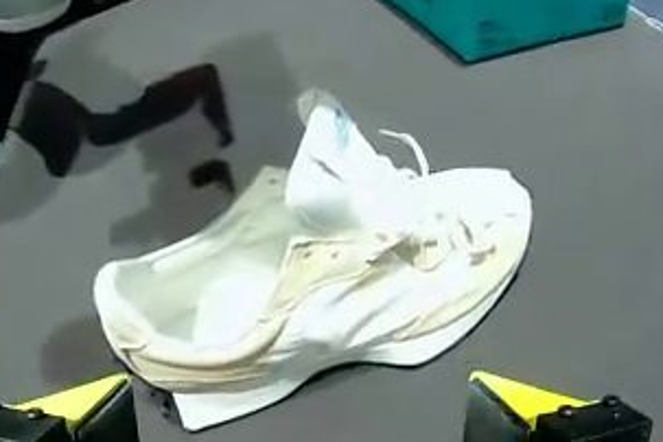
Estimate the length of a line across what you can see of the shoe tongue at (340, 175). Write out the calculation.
Real span: about 5.6 cm
Edges: (332, 232), (349, 117)
Apparent span = sqrt((349 - 332)^2 + (232 - 117)^2) = 116 px
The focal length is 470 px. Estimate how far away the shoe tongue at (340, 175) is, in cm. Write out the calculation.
Depth = focal length * real span / apparent span = 470 * 5.6 / 116 = 22.7 cm
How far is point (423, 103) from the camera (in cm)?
46.1
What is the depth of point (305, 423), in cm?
27.4
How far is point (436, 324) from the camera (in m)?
0.267
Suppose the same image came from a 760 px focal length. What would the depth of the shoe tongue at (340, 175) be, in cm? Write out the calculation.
Depth = focal length * real span / apparent span = 760 * 5.6 / 116 = 36.7 cm
